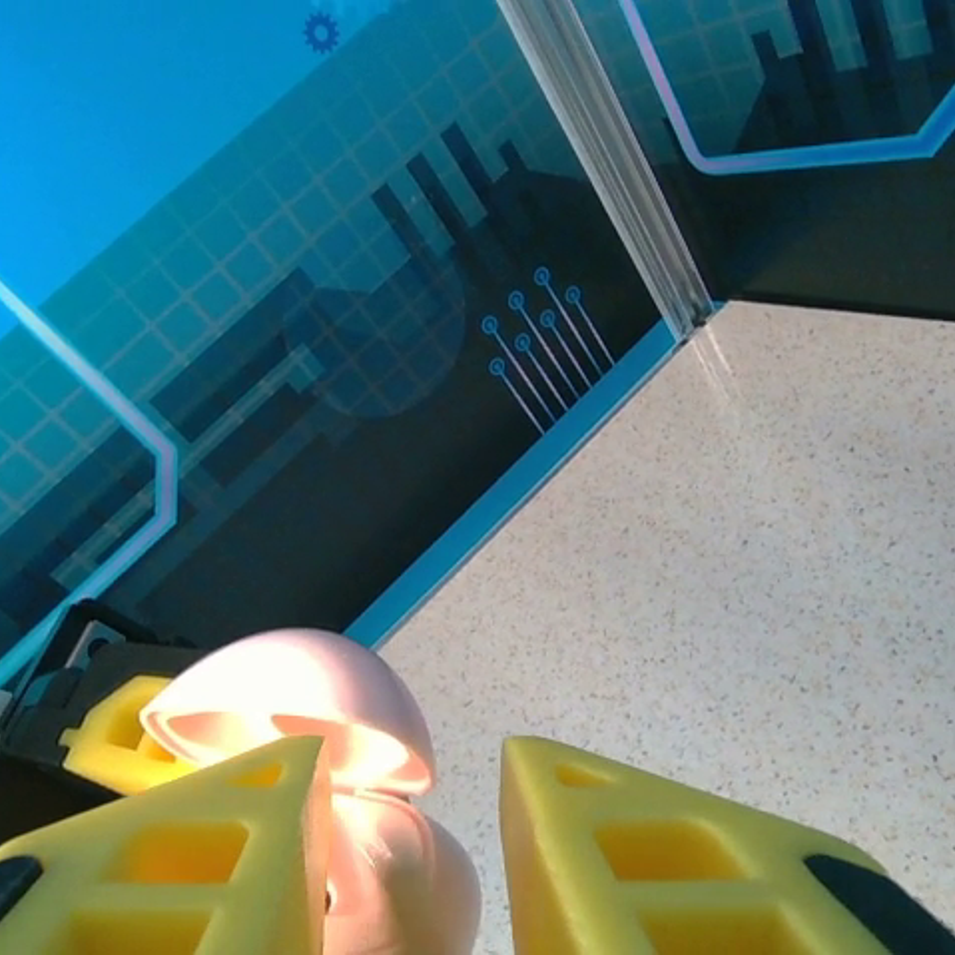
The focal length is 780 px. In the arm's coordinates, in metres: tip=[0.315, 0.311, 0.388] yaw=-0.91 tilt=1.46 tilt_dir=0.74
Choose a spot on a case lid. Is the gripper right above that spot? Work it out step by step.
Case lid: at (278, 684)
Where the gripper would land: (415, 774)
Gap right in the image ≈ -0.013 m
Gap up in the image ≈ 0.010 m
Image right, in the arm's axes = (cos(yaw), sin(yaw)) = (cos(-0.91), sin(-0.91)) = (0.614, -0.790)
Image up, in the arm's axes = (-sin(yaw), cos(yaw)) = (0.790, 0.614)
Move = gap right × image right + gap up × image up = -0.013 × (0.614, -0.790) + 0.010 × (0.790, 0.614) = (0.000, 0.016) m
Goal = tip + move = (0.315, 0.311) + (0.000, 0.016) = (0.315, 0.327) m
Distance to move = √(0.000² + 0.016²) = 0.016 m
Lined up (within 0.02 m)? 0.016 < 0.02, so yes
